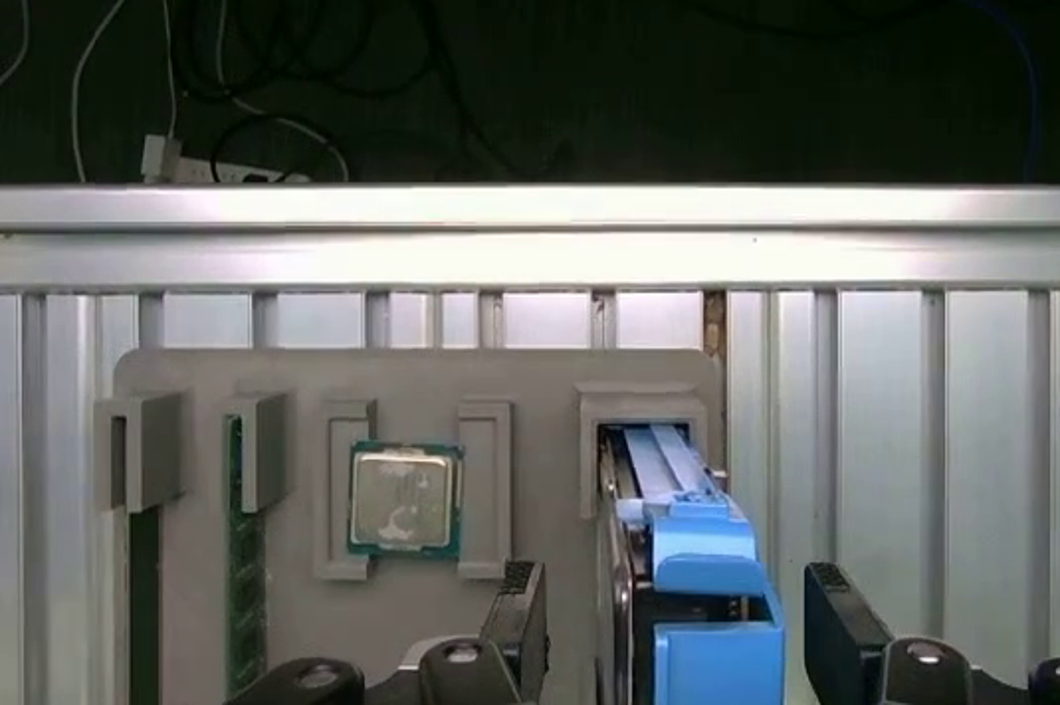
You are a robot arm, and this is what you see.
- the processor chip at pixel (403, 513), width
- ~0.035 metres
